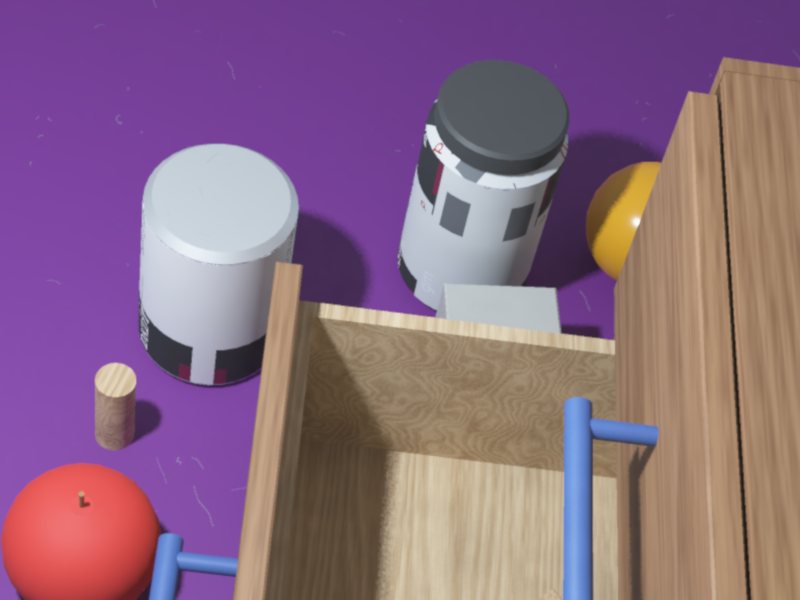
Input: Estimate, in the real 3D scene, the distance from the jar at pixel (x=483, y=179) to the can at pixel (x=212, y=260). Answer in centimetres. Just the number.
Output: 14.0
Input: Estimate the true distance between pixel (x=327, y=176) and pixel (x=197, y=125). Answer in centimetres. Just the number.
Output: 8.0
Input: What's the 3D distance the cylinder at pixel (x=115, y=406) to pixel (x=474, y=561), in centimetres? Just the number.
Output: 18.8
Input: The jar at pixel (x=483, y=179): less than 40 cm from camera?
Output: No.
